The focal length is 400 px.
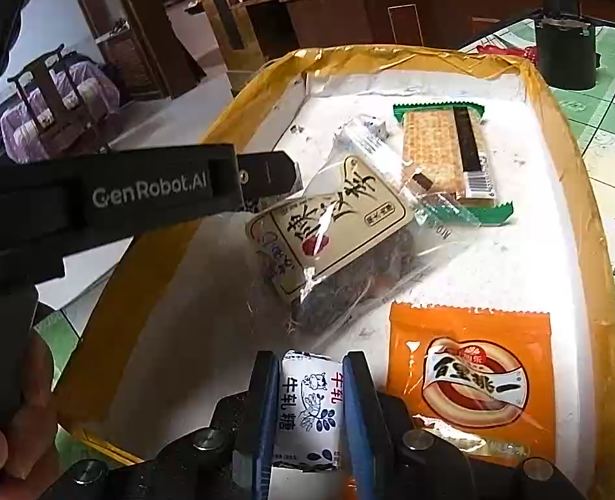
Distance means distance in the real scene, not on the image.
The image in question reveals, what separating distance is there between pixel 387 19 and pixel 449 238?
1351 mm

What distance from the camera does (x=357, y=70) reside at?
0.934ft

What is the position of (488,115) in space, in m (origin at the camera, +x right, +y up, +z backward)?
(0.129, 0.097, -0.253)

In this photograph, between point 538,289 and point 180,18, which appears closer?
point 538,289

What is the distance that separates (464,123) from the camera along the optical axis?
0.22m

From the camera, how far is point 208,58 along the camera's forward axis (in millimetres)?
3654

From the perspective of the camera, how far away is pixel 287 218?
162 mm

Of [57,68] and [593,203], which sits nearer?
[593,203]

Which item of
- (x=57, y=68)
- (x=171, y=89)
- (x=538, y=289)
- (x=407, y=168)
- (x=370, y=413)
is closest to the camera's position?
(x=370, y=413)

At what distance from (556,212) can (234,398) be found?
172mm

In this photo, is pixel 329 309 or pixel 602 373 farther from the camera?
pixel 329 309

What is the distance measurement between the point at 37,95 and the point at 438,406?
122.25 inches

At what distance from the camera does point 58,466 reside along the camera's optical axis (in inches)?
3.89

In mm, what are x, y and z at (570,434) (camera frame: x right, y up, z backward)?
(88, -61, -101)

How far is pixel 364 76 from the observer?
286 millimetres

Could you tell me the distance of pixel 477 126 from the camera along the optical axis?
21.4cm

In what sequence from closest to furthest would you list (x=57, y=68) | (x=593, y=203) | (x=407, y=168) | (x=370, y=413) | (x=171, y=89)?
1. (x=370, y=413)
2. (x=593, y=203)
3. (x=407, y=168)
4. (x=57, y=68)
5. (x=171, y=89)

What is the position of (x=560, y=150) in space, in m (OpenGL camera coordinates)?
(0.130, 0.052, -0.170)

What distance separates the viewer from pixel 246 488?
68mm

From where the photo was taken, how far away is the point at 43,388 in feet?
0.31

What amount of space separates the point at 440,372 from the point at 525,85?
220 millimetres

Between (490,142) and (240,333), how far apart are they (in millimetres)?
190

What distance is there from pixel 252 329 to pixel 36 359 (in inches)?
3.78
